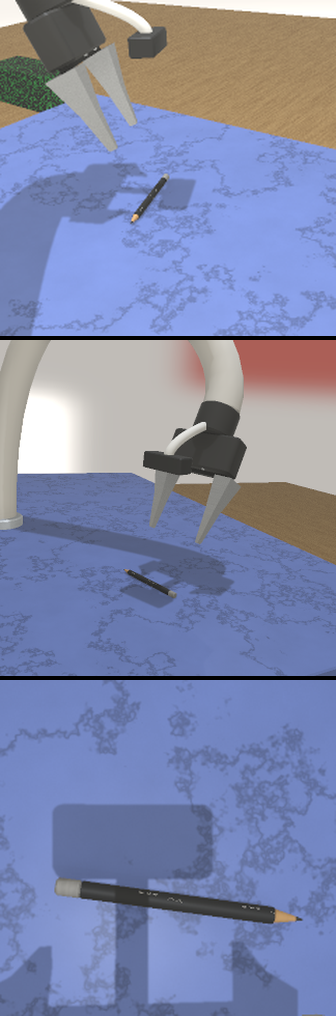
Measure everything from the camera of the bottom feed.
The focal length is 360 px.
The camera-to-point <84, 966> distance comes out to 17.4 cm.
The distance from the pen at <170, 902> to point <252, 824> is 5.9 cm.
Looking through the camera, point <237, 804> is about 19.3 cm away.
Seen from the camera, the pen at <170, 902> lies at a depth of 17.4 cm.
